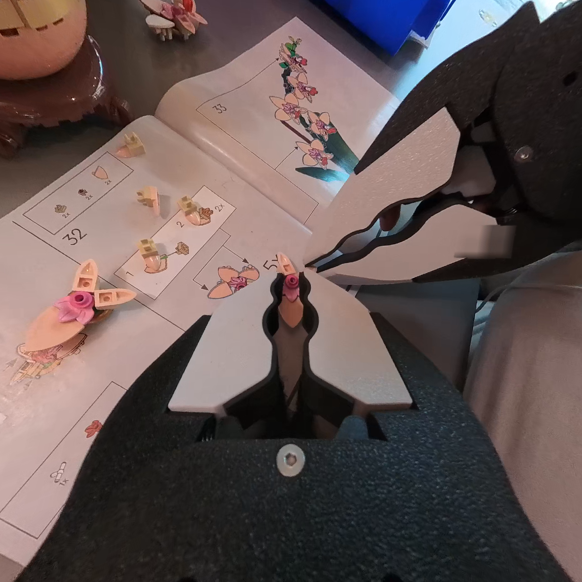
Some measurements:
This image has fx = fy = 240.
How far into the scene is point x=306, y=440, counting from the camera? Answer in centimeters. Roughly 5.3 centimeters.
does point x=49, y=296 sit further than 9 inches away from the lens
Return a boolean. False
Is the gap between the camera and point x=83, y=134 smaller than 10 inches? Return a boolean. True
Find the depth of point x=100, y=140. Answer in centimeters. Roughly 14.5 centimeters.
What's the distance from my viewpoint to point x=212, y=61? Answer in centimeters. Roughly 18.8 centimeters.
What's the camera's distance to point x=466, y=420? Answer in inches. Roughly 2.4 inches.
